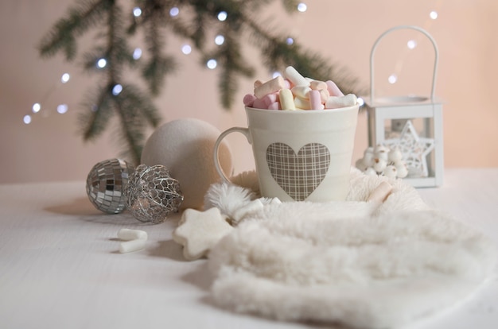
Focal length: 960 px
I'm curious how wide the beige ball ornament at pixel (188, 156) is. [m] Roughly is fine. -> It measures about 0.07 meters.
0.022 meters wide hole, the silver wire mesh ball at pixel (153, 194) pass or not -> no
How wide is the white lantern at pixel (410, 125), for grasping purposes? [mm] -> Maybe 74 millimeters.
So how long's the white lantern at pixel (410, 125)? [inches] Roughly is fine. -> It's about 6 inches long.
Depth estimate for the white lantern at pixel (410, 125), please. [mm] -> It's roughly 931 millimeters from the lens.
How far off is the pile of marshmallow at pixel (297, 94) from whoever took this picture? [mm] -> Approximately 784 millimeters.
